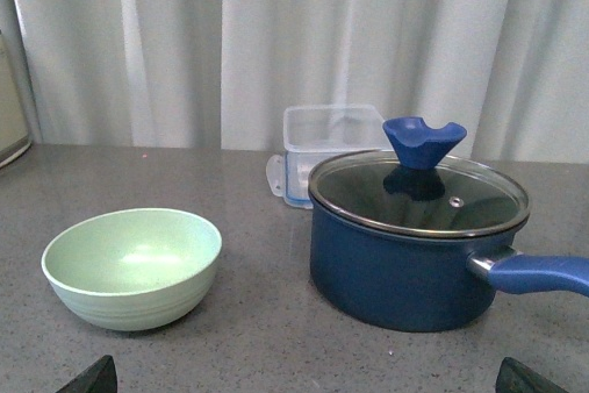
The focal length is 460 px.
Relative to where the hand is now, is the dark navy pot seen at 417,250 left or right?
Right, that's it.
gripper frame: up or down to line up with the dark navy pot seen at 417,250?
Go down.
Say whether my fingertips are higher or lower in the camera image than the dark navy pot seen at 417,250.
In the camera image, the fingertips appear lower than the dark navy pot seen at 417,250.
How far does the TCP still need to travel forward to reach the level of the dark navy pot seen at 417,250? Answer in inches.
Close to 7.7in.
